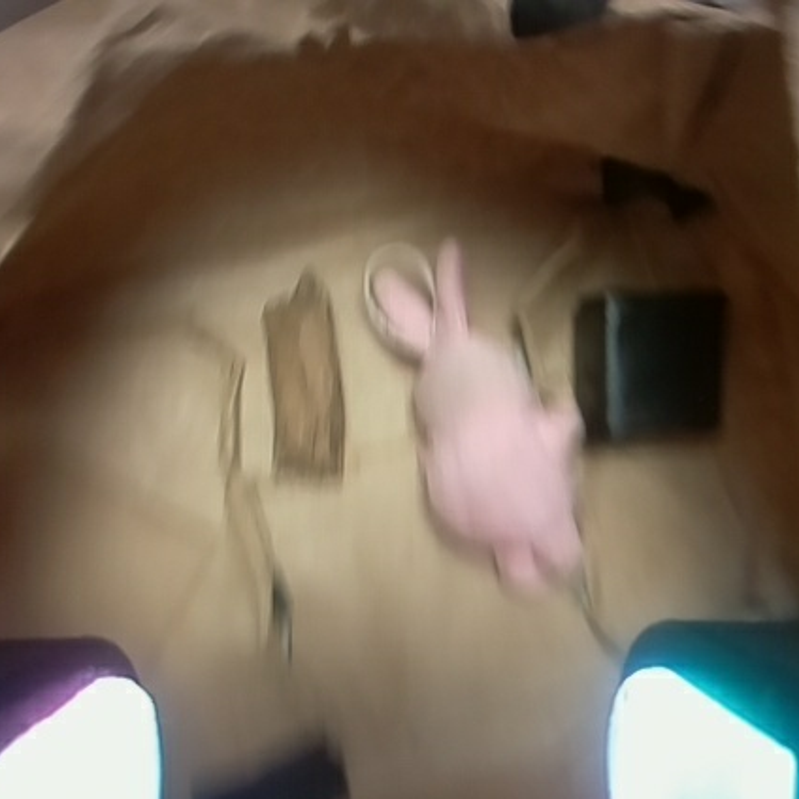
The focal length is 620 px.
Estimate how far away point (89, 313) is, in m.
0.196
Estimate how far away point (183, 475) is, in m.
0.193
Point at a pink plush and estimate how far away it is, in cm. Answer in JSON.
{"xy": [496, 443], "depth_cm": 17.4}
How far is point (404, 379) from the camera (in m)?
0.201
